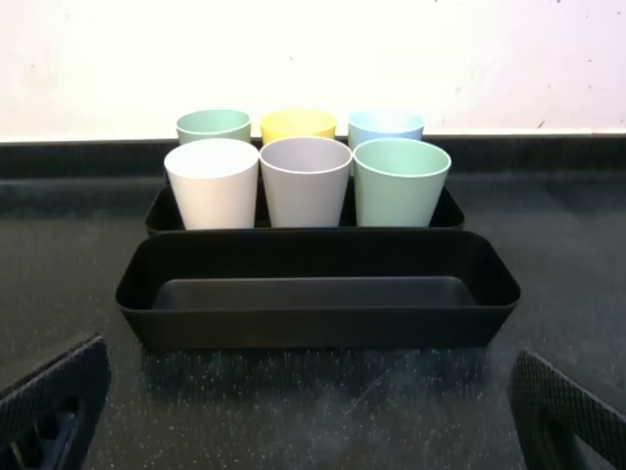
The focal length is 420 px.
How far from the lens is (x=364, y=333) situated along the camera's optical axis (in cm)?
28.5

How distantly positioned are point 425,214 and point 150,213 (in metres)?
0.236

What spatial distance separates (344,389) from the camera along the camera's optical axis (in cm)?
26.6

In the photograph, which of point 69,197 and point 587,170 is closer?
point 69,197

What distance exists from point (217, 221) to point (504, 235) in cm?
27.2

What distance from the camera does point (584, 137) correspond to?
0.528 m

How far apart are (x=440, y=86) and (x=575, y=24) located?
0.149 metres

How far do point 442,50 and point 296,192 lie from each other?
0.862 feet

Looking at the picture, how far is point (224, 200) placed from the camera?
334mm

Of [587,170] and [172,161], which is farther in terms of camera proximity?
[587,170]

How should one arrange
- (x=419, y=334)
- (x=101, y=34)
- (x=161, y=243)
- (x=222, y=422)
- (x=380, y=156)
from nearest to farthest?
(x=222, y=422)
(x=419, y=334)
(x=161, y=243)
(x=380, y=156)
(x=101, y=34)

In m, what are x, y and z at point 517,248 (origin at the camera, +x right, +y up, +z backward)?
(0.186, -0.013, -0.397)

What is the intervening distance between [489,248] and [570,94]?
0.298 meters

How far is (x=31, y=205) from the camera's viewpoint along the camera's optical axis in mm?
449

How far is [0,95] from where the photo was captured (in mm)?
467

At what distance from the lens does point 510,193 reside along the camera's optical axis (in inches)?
19.30

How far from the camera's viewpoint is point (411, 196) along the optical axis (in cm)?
34.0

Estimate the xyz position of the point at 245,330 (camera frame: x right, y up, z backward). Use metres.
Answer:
(-0.045, -0.064, -0.278)

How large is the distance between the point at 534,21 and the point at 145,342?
1.628ft

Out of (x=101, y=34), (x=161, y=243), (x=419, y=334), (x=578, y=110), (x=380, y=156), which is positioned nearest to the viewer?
(x=419, y=334)

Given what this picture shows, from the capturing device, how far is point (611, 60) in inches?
19.37

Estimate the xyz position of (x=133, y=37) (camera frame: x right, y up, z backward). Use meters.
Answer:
(-0.194, 0.214, -0.444)

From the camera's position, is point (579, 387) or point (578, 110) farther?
point (578, 110)
